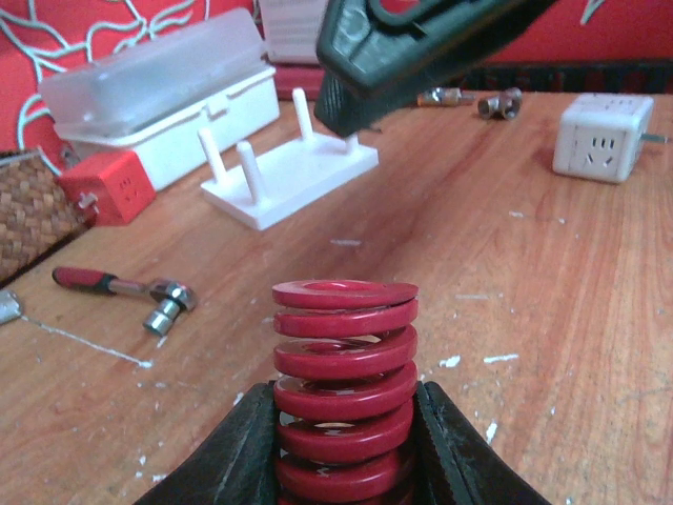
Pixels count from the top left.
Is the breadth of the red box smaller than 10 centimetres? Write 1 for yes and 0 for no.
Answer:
1
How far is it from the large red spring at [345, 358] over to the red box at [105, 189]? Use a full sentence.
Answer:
Measured point to point, the large red spring and the red box are 41.9 centimetres apart.
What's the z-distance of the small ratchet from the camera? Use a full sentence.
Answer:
The small ratchet appears at a camera distance of 32.3 centimetres.
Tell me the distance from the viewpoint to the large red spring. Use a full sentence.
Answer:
The picture puts the large red spring at a depth of 6.8 centimetres.
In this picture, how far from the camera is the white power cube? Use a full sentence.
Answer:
From the lens, the white power cube is about 32.3 centimetres away.
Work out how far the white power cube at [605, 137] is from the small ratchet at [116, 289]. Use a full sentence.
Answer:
Taking depth into account, the white power cube and the small ratchet are 40.7 centimetres apart.
